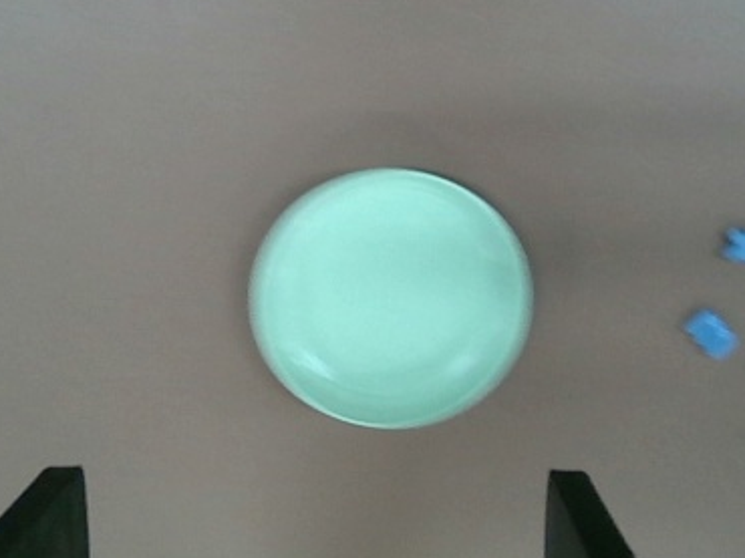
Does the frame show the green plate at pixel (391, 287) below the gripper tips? No.
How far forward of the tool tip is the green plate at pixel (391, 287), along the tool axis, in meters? About 0.428 meters.
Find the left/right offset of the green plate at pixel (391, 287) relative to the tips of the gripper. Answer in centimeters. Around 3.0 centimeters to the right.
